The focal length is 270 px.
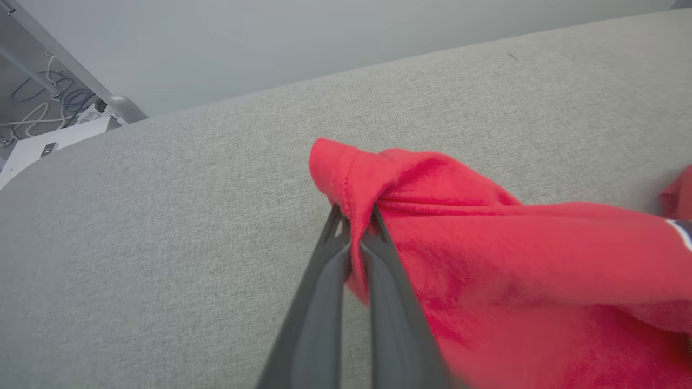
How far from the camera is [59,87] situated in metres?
0.997

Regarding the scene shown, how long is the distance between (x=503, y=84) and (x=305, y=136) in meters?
0.200

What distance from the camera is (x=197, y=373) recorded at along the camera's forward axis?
15.5cm

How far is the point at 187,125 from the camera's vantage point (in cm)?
28.0

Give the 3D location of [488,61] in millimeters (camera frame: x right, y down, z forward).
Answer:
(157, -136, 285)

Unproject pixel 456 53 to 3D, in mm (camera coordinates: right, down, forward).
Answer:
(133, -159, 313)

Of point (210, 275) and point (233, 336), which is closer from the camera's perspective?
point (233, 336)

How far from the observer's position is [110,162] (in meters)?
0.260

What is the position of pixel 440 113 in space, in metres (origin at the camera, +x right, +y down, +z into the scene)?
(0.087, -0.066, 0.241)

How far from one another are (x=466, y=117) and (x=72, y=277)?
13.82 inches

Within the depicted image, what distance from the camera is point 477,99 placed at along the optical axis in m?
0.247

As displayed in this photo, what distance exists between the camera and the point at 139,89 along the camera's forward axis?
0.507 meters

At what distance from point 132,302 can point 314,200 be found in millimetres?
148

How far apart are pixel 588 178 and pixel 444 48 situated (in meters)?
0.424

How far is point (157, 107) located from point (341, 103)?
0.494 m

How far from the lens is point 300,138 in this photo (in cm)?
24.2

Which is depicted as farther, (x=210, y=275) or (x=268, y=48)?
(x=268, y=48)

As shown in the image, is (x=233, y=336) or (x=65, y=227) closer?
(x=233, y=336)

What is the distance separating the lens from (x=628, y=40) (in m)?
0.287

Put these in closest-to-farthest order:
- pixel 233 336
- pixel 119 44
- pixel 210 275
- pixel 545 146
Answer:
pixel 233 336, pixel 210 275, pixel 545 146, pixel 119 44

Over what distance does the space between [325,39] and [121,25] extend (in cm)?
32.8

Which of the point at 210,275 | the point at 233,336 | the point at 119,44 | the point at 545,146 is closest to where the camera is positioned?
the point at 233,336

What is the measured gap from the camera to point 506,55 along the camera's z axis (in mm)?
293
